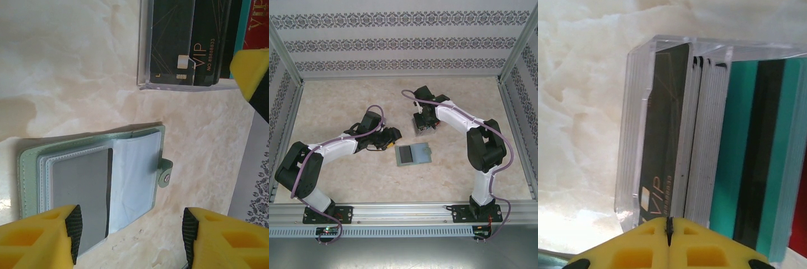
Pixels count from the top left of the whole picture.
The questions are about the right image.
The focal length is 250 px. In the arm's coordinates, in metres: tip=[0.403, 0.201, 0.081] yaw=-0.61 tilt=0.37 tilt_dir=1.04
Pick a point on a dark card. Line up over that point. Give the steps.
Dark card: at (663, 139)
Spot straight below the gripper: (671, 218)
Gap right in the image: about -0.003 m
Gap up in the image: about 0.033 m
Image right, in the arm's axes = (cos(yaw), sin(yaw)) = (cos(-0.61), sin(-0.61)) = (0.820, -0.573)
Image up, in the arm's axes = (-sin(yaw), cos(yaw)) = (0.573, 0.820)
Move = gap right * image right + gap up * image up = -0.003 * (0.820, -0.573) + 0.033 * (0.573, 0.820) = (0.016, 0.029) m
Target = tip + move = (0.403, 0.201) + (0.016, 0.029) = (0.419, 0.230) m
Length of the move = sqrt(0.016^2 + 0.029^2) = 0.033 m
Already lined up (within 0.02 m)? 0.033 >= 0.02, so no
